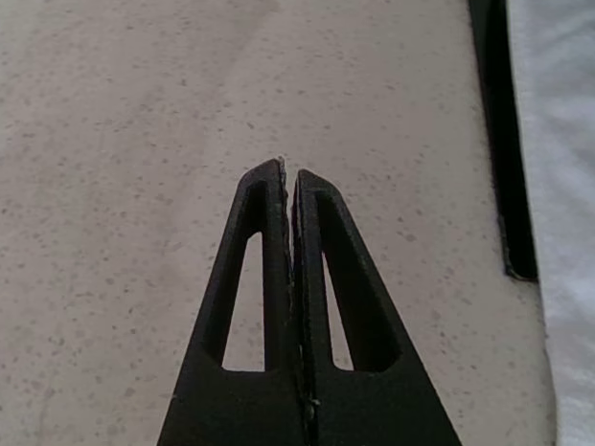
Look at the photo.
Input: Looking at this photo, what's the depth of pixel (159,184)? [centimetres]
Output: 31.4 centimetres.
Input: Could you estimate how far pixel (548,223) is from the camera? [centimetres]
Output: 32.5 centimetres.
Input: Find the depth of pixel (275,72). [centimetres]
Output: 36.0 centimetres.
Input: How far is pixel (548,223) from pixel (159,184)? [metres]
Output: 0.195 metres.
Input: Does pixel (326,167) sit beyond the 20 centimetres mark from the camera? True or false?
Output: True.
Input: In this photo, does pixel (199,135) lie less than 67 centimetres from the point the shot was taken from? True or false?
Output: True.
